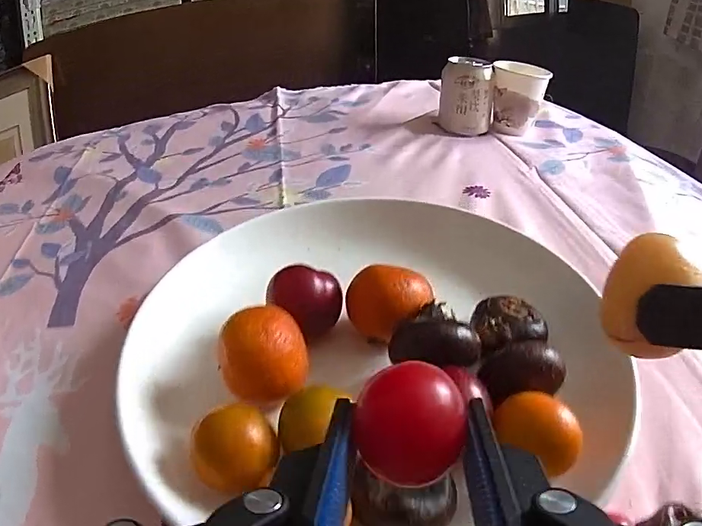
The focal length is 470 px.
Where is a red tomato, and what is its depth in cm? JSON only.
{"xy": [411, 421], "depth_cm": 10.7}
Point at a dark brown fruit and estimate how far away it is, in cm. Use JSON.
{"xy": [529, 366], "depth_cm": 20.1}
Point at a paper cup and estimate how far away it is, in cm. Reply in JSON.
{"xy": [520, 83], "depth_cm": 51.0}
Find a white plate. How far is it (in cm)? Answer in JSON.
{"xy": [169, 383], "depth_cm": 20.9}
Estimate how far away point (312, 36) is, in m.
1.074
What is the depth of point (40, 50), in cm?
78.4
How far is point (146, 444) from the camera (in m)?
0.167
